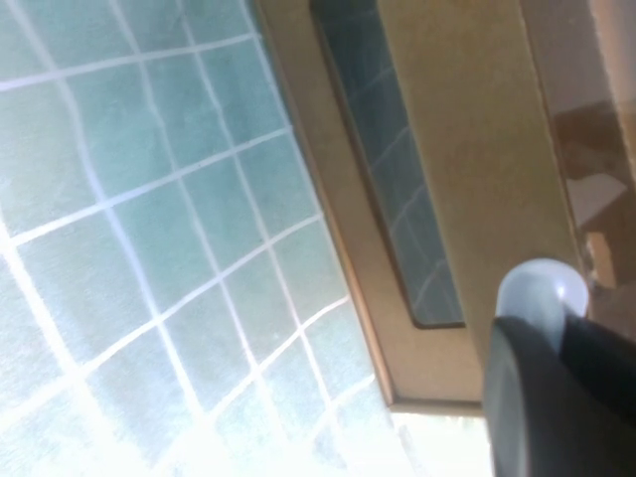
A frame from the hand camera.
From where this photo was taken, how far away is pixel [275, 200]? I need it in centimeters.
30.5 cm.
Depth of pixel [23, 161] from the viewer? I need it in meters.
0.202 m.
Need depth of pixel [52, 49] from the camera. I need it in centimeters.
21.7 cm.
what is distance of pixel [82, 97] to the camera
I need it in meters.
0.224 m.
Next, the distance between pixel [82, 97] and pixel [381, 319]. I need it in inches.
7.7 in.
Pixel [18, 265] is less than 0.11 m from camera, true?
No.
